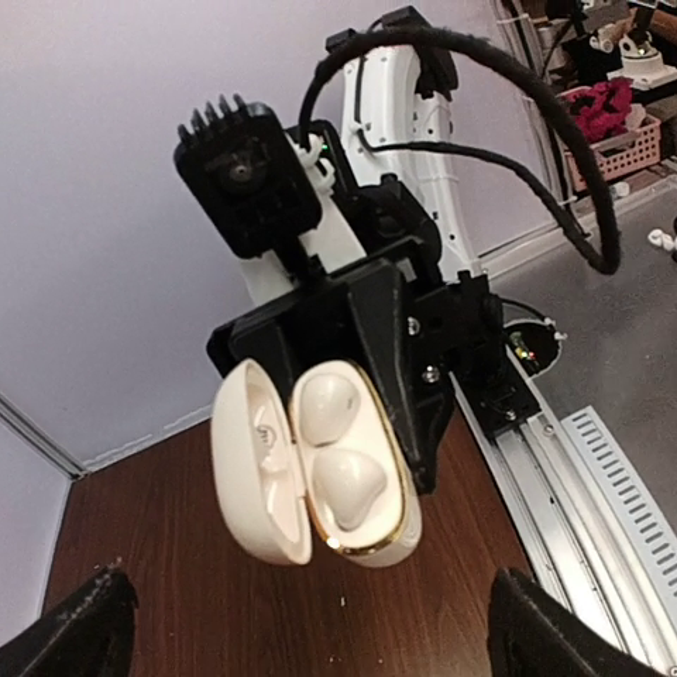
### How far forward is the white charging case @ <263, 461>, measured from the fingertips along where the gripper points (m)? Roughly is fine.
Roughly 0.02 metres.

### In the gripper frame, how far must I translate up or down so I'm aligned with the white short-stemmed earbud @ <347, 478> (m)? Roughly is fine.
0.02 metres up.

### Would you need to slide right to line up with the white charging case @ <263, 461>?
no

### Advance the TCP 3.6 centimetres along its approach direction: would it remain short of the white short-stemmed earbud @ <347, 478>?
no

